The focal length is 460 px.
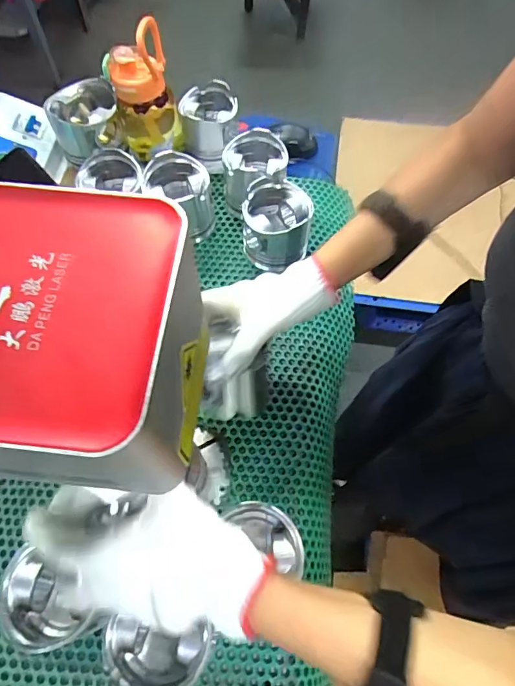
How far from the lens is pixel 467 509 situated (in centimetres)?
48.5

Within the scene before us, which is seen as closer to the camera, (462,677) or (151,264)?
(151,264)

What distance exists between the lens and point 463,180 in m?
0.409

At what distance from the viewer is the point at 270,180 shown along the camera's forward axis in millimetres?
623

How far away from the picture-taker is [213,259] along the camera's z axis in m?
0.670

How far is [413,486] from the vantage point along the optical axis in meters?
0.581

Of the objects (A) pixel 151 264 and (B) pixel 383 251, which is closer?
(A) pixel 151 264

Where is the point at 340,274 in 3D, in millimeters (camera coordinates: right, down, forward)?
(80, -66, 438)

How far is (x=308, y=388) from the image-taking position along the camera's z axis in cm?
57.5

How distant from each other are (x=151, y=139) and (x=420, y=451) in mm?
612

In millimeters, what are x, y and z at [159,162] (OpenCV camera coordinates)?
(-137, -252, 638)

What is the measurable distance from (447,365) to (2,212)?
1.497 ft

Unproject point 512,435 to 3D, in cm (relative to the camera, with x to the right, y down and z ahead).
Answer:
(21.6, 7.9, 38.7)

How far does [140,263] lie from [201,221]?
0.508 m

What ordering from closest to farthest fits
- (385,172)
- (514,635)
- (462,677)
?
(462,677) < (514,635) < (385,172)

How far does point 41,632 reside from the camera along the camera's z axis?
0.413 metres

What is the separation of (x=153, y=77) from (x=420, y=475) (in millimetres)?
647

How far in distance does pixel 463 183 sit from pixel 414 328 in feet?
3.738

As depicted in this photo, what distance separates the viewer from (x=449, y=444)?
463 millimetres

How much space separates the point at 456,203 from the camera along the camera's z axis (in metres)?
0.435

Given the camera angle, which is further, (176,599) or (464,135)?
(464,135)

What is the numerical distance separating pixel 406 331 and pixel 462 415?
111.5 cm

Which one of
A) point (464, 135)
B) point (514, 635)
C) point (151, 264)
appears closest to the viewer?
point (151, 264)
